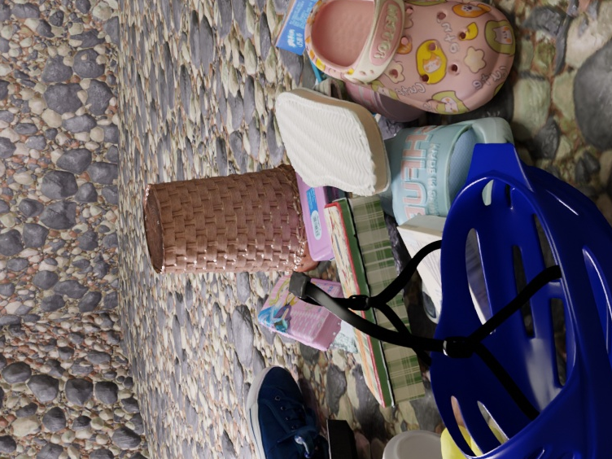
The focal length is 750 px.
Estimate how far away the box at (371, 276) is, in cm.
74.7
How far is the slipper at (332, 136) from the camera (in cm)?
73.2
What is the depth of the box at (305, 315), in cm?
98.7
